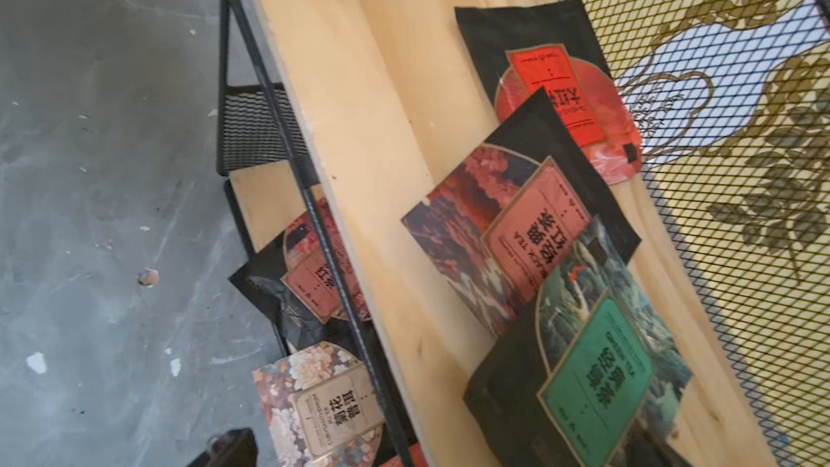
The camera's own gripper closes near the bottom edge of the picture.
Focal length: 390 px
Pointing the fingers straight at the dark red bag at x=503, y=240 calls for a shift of 0.02m right and 0.02m up.
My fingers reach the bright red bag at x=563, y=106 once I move 0.06m right, 0.06m up and 0.12m forward.
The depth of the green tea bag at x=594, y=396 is 0.14m.
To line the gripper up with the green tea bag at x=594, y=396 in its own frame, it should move 0.05m right and 0.02m down.
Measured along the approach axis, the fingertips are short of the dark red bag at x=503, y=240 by 0.06m.
